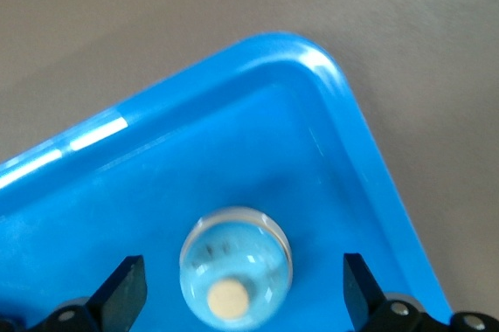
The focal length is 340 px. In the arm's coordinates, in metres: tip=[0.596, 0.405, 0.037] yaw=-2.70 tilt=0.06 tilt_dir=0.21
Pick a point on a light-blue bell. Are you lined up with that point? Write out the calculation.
Light-blue bell: at (236, 267)
Where the gripper would land: (244, 255)
Offset right in the image ≈ -0.004 m
Offset up in the image ≈ -0.006 m
Image right, in the arm's axes = (cos(yaw), sin(yaw)) = (cos(-2.70), sin(-2.70)) = (-0.904, -0.427)
Image up, in the arm's axes = (-sin(yaw), cos(yaw)) = (0.427, -0.904)
Move = offset right × image right + offset up × image up = -0.004 × (-0.904, -0.427) + (-0.006) × (0.427, -0.904) = (0.001, 0.007) m
Goal = tip + move = (0.596, 0.405) + (0.001, 0.007) = (0.597, 0.412) m
Distance to move = √(0.001² + 0.007²) = 0.007 m
Lined up (within 0.02 m)? 0.007 < 0.02, so yes
